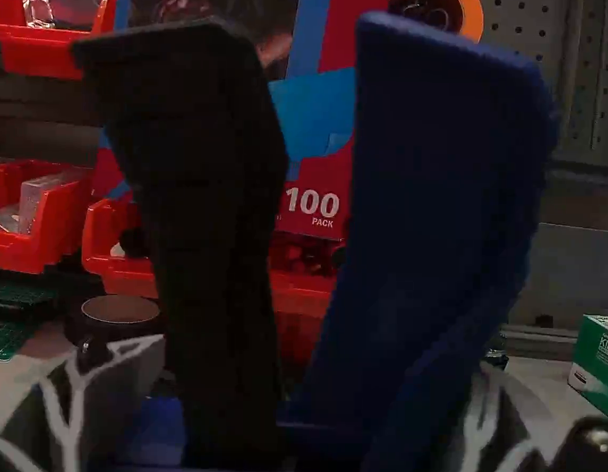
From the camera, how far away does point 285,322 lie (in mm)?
467

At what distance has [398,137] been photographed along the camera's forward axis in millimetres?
78

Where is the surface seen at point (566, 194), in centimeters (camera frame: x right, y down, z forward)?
(30.4, -4.6, 59.3)

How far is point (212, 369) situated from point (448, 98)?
0.059 m

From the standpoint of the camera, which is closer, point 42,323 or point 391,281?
point 391,281

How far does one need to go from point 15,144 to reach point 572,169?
627 mm

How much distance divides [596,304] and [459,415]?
538mm

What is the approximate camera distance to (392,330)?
0.303 ft

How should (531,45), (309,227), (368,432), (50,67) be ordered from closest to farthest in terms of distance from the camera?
(368,432) → (309,227) → (50,67) → (531,45)

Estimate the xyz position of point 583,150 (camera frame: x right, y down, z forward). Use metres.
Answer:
(0.296, -0.088, 0.536)

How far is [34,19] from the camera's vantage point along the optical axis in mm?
399

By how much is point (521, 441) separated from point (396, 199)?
0.045 meters

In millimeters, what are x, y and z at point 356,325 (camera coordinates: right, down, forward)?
(10, 16, 94)

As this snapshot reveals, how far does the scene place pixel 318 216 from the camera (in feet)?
1.185

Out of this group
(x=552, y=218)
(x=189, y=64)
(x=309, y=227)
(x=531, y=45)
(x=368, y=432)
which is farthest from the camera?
(x=552, y=218)

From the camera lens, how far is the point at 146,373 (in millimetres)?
110

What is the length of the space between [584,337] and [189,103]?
0.542 metres

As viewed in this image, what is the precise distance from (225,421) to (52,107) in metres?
0.556

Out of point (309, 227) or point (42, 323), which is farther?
point (42, 323)

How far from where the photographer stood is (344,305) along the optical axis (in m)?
0.093

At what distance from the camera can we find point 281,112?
1.117 ft

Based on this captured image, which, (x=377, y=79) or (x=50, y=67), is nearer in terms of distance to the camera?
(x=377, y=79)

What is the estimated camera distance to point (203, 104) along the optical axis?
2.91 inches
